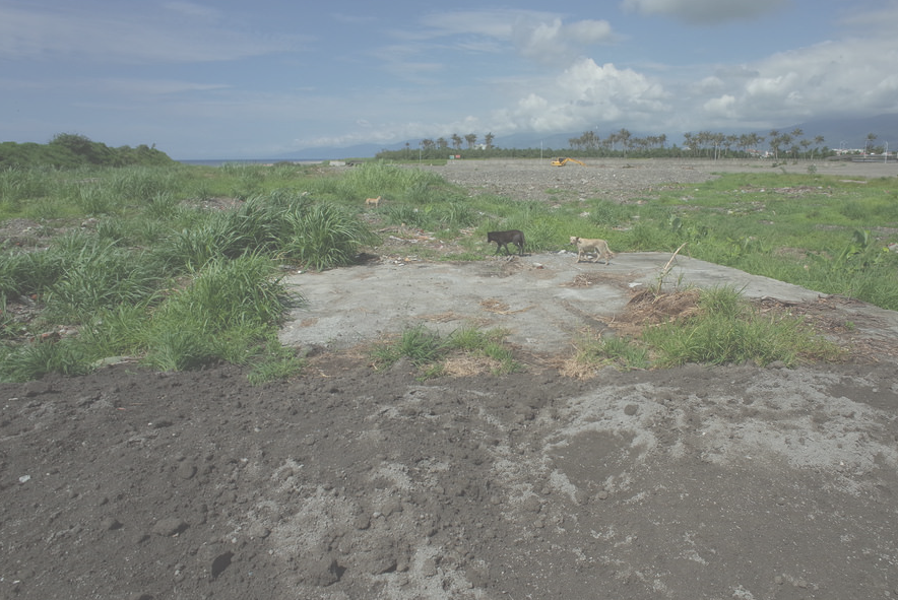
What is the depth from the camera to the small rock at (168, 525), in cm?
264.3
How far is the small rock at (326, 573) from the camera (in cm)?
243.9
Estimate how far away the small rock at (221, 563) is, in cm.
248.4
